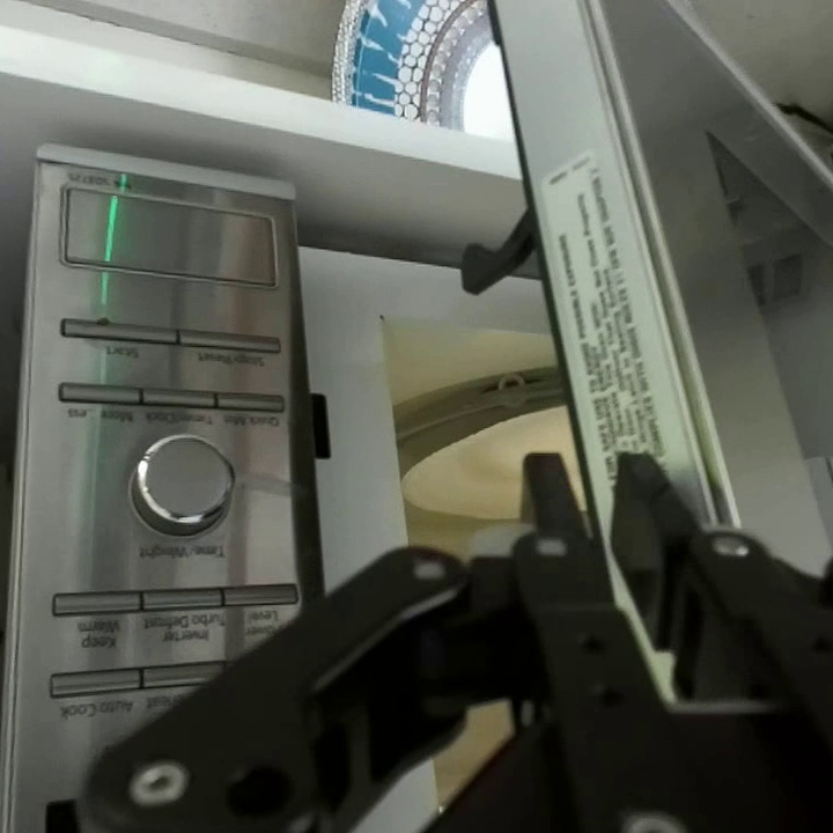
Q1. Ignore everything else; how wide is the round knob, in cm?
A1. approx. 2.7 cm

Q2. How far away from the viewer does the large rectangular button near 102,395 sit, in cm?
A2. approx. 25.7 cm

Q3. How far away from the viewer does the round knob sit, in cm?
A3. approx. 24.7 cm

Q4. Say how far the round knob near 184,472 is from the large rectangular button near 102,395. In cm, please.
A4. approx. 3.7 cm

